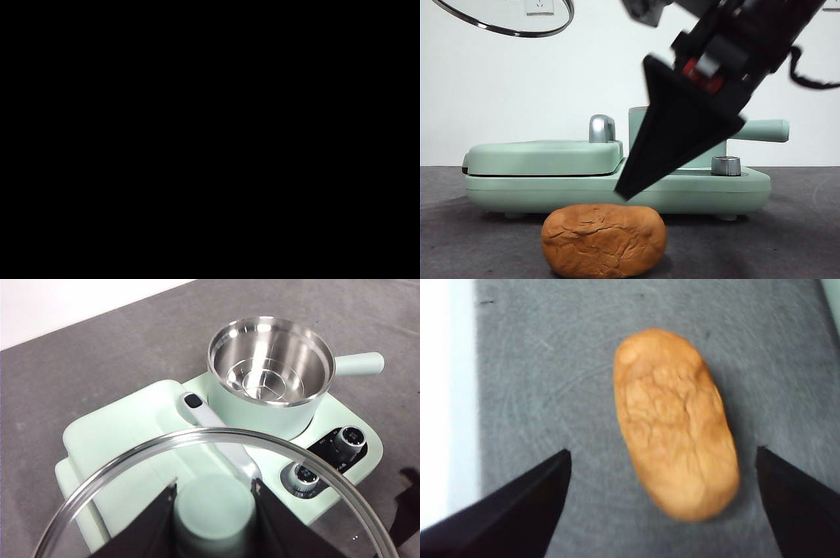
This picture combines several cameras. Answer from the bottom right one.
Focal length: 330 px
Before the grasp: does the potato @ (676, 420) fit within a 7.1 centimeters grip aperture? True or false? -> True.
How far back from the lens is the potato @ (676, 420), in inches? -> Maybe 6.0 inches.
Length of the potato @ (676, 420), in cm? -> My estimate is 9.3 centimeters.
